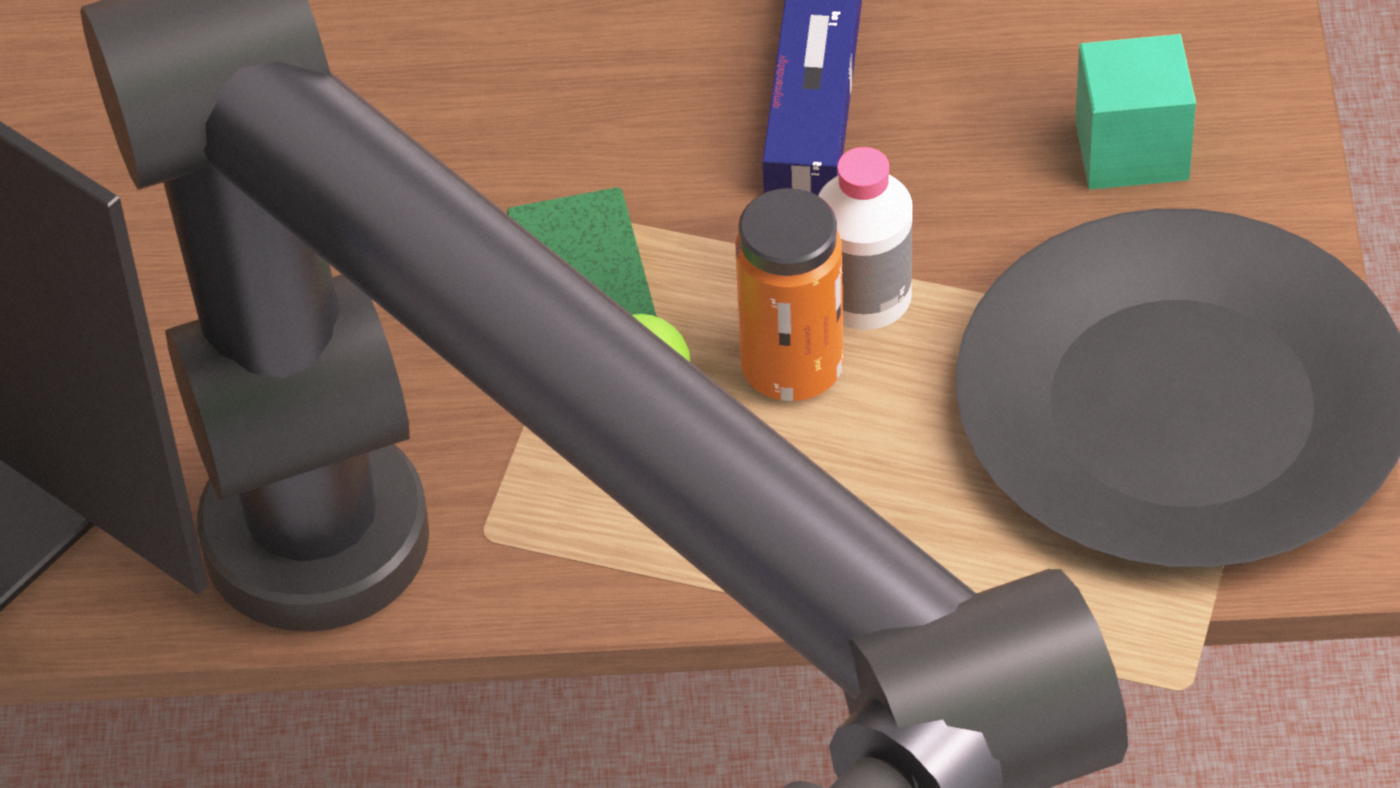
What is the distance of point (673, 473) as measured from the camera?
2042 mm

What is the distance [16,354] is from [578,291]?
1.066ft

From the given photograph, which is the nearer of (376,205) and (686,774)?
(376,205)

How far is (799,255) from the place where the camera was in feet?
7.803

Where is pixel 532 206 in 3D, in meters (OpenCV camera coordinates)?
(-0.103, -0.115, 2.552)

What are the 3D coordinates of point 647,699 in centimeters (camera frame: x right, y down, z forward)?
(-4.2, 24.7, 335.3)

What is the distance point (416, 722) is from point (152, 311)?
2.850ft

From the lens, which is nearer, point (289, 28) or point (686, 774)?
point (289, 28)

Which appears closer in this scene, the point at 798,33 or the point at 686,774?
the point at 798,33

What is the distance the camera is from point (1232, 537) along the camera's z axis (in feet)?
7.842

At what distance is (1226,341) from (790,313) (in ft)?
0.908

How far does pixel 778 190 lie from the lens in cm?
240.9

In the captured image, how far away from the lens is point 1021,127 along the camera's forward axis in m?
2.610

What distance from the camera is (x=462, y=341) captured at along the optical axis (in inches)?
82.43

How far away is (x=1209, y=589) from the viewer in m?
2.387

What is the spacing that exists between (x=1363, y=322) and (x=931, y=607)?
575mm

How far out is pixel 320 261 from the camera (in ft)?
7.390
